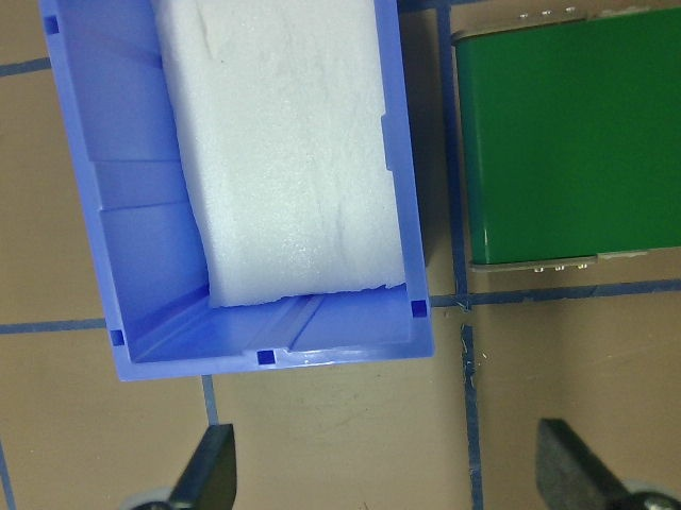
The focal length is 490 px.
**Question:** What distance separates the spot at pixel 145,167 from the camera? A rough figure will do.
**Answer:** 351 millimeters

**Question:** The spot at pixel 416,428 vs the spot at pixel 189,49, which is nearer the lens?
**Answer:** The spot at pixel 189,49

**Question:** Quick one: the spot at pixel 72,351 nearer the lens than the spot at pixel 173,56?
**Answer:** No

**Question:** Determine whether the spot at pixel 129,396 is positioned at a distance of less than 730 millimeters from the camera.
**Answer:** Yes

**Question:** Give me the range from the camera to the spot at pixel 158,413. A rough figure will do.
**Answer:** 477 millimeters

